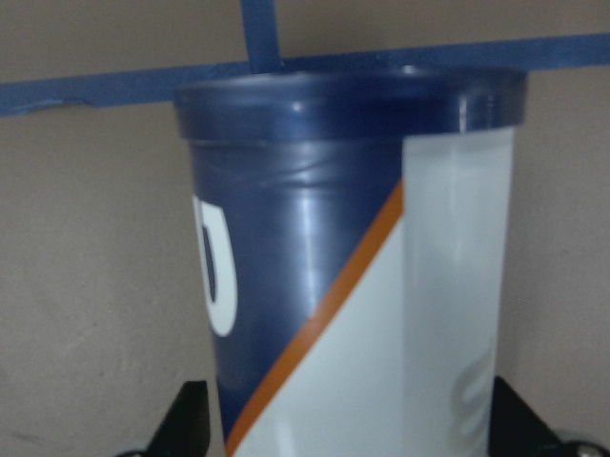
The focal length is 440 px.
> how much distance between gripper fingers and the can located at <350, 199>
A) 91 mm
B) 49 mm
A
